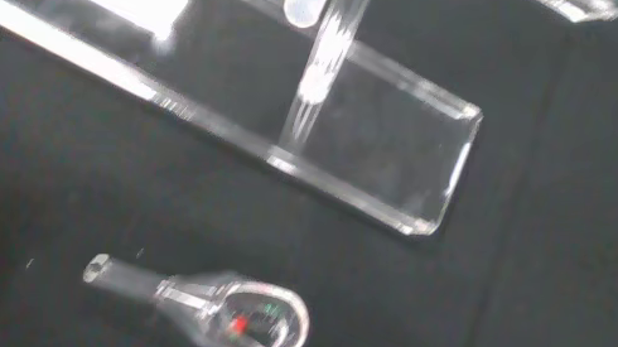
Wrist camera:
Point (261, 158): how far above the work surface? ~0.0 centimetres
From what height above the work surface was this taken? ~38.0 centimetres
